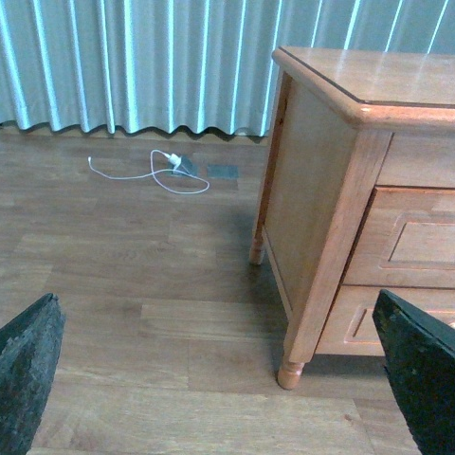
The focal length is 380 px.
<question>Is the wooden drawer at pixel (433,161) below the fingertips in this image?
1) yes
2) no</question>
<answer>2) no</answer>
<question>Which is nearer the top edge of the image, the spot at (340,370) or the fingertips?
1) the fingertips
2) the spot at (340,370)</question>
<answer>1) the fingertips</answer>
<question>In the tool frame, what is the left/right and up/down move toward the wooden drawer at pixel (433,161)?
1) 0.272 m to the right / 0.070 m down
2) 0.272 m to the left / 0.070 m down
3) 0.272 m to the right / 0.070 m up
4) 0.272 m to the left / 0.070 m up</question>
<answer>1) 0.272 m to the right / 0.070 m down</answer>
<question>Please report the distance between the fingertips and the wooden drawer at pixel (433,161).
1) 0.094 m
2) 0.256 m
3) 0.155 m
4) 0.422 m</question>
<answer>4) 0.422 m</answer>
